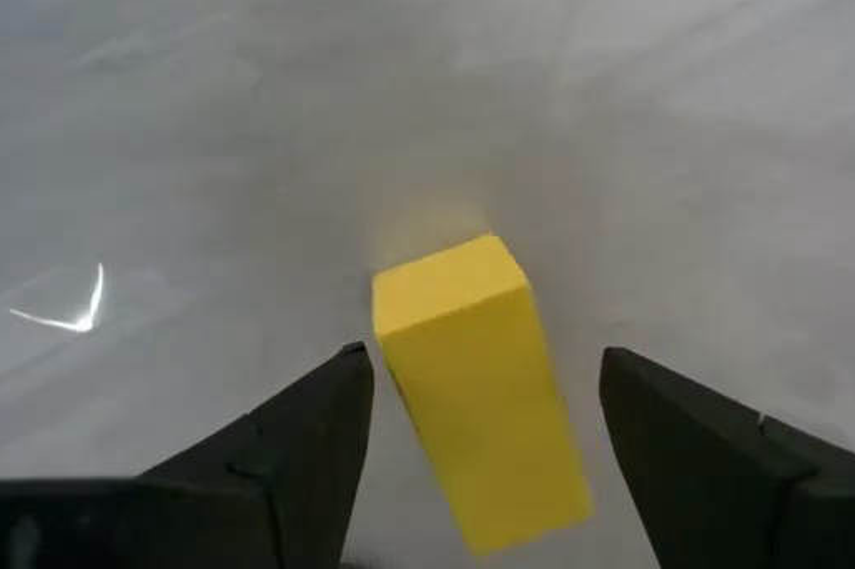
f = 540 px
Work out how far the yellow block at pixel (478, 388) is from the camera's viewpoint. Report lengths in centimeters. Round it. 10 cm
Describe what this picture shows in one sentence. A yellow rectangular block sits on a shiny grey surface between the two open dark fingers of a gripper.
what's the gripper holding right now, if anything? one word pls Nothing
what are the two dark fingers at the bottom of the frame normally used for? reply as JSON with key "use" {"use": "grasping objects"}
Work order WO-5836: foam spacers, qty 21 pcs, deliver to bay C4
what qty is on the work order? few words 21 pcs
